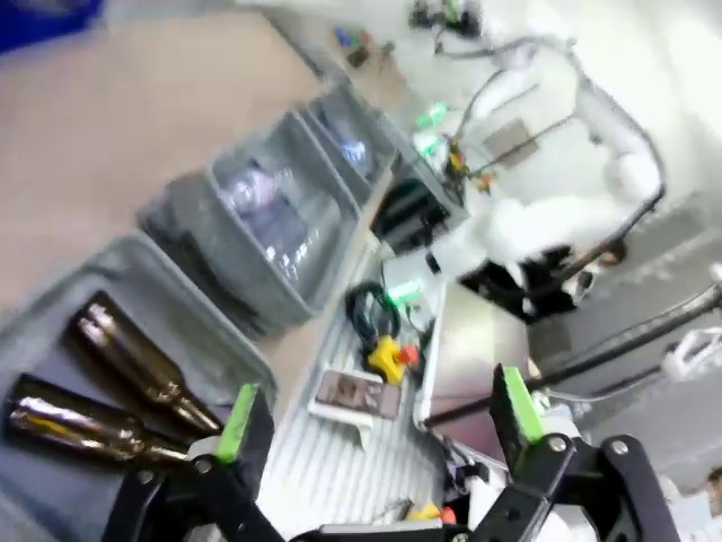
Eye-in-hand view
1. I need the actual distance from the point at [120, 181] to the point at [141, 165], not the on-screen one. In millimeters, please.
About 46 millimeters, straight-line.
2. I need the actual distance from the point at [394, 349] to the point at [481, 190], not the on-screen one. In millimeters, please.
About 1709 millimeters, straight-line.
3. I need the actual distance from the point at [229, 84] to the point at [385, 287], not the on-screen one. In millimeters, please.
About 602 millimeters, straight-line.
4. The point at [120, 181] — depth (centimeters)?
41.6 centimeters.
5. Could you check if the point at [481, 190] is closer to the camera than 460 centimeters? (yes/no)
yes
